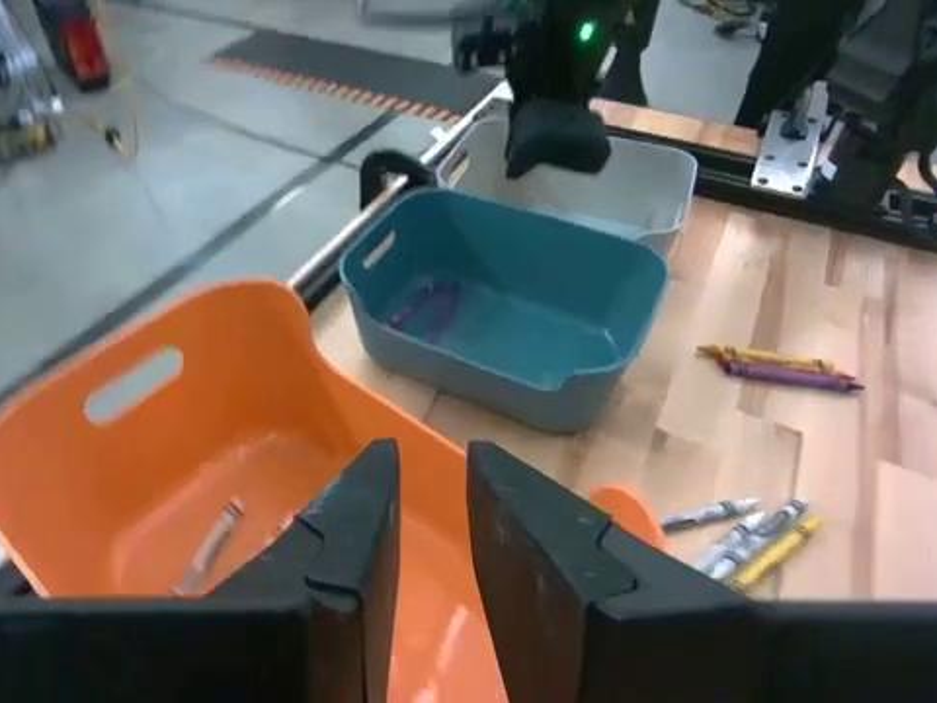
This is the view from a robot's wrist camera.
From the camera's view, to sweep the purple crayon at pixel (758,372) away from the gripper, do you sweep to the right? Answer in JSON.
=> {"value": "yes"}
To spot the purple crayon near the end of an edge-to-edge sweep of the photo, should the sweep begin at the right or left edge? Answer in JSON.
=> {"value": "left"}
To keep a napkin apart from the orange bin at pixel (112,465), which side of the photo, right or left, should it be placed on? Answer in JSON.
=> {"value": "right"}
